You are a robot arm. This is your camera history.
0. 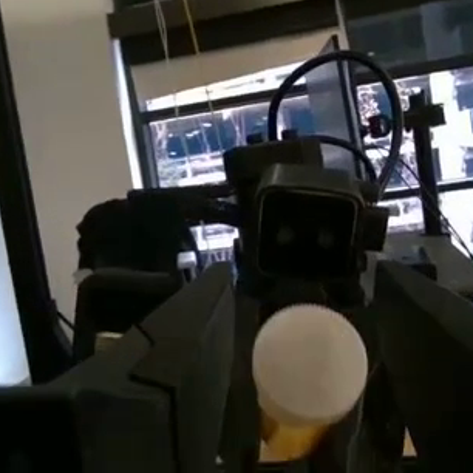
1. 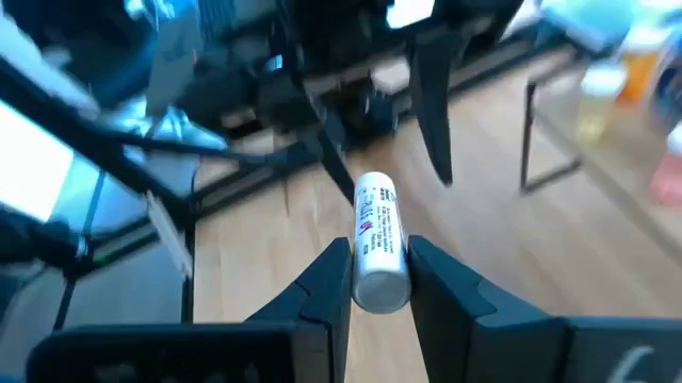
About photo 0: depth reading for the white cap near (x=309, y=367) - 112 millimeters
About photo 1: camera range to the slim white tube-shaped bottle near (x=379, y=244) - 98 millimeters
